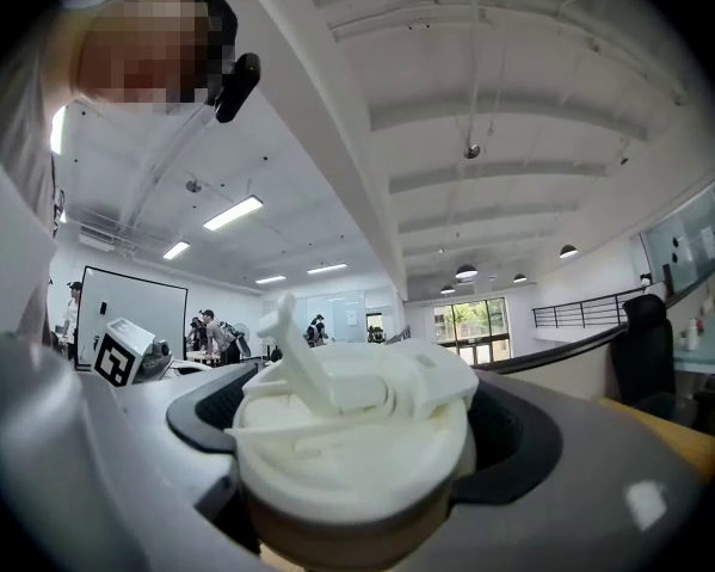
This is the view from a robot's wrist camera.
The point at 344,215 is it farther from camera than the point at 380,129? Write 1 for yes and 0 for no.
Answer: 1
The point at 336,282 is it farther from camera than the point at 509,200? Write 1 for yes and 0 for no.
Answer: 1
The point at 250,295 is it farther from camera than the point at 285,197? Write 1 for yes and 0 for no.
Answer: 1
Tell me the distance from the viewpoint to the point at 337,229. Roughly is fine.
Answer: The distance from the camera to the point at 337,229 comes out to 4.6 m.
